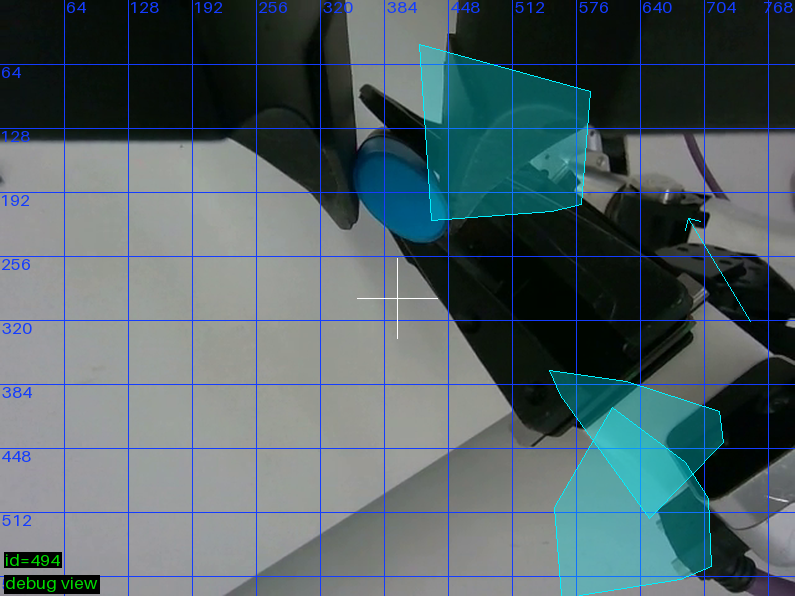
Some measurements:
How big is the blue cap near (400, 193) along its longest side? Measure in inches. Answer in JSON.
{"value_in": 1}

